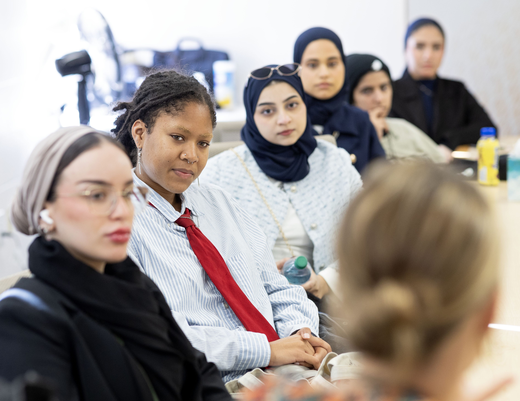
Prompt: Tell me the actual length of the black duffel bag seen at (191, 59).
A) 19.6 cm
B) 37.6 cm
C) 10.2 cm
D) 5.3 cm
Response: B

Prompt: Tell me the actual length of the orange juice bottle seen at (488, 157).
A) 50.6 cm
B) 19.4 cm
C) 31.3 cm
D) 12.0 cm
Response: B

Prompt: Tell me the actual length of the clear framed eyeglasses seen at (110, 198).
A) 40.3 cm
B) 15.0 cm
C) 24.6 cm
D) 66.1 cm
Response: B

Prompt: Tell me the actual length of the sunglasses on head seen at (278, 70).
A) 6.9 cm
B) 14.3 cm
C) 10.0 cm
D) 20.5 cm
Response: B

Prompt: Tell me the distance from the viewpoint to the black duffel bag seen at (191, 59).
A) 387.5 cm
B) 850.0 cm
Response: A

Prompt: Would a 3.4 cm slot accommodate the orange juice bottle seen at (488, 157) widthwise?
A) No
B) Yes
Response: A

